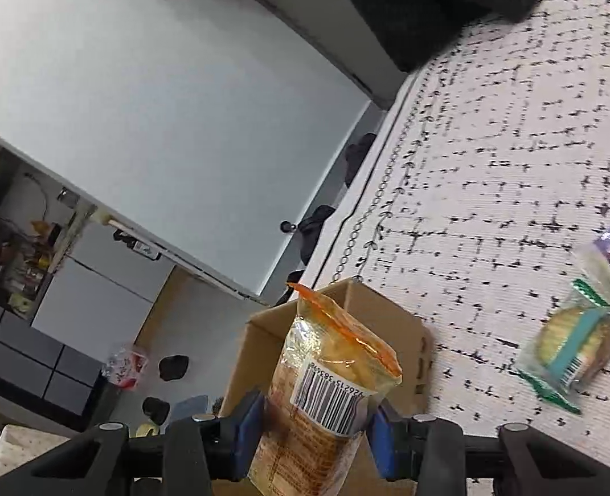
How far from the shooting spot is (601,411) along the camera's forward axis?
7.32 inches

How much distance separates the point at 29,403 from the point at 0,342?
485 mm

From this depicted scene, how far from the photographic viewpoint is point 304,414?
116mm

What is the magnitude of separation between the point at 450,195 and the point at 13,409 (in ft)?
10.367

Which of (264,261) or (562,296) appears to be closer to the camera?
(562,296)

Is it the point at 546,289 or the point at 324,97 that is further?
the point at 324,97

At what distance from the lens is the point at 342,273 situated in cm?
47.2

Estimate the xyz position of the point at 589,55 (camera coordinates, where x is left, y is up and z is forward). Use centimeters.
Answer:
(-27.2, 19.8, 31.6)

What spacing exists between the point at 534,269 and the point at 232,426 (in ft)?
0.858

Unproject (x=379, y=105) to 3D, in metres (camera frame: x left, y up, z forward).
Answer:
(-0.294, 0.583, 1.642)

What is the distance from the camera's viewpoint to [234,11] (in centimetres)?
134.0

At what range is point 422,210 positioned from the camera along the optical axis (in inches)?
16.73

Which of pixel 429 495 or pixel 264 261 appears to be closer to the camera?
pixel 429 495

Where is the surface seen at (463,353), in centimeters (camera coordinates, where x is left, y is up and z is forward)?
(-11.9, -7.7, 29.7)

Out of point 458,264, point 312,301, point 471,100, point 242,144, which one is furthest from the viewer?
point 242,144

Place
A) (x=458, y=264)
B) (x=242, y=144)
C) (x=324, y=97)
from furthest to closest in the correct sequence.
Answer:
(x=324, y=97) → (x=242, y=144) → (x=458, y=264)

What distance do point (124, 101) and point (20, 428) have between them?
3.208ft

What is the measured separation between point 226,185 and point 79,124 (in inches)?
20.95

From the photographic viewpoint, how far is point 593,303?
22.3 centimetres

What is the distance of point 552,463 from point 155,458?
85 millimetres

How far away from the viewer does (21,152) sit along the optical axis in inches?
41.94

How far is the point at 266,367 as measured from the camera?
0.389 meters

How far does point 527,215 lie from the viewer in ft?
1.020
